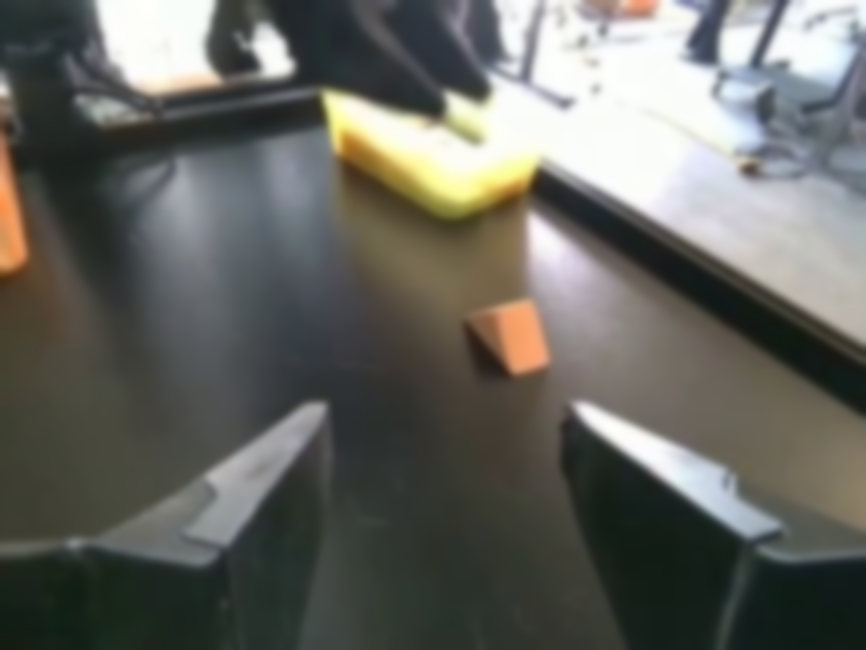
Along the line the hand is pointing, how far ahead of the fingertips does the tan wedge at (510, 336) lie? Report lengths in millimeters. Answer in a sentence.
The fingertips would draw level with the tan wedge at (510, 336) after a forward move of 234 millimetres.
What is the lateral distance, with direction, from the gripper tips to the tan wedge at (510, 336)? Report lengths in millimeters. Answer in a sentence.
Taken left-right from the claw, the tan wedge at (510, 336) is located 55 millimetres to the right.
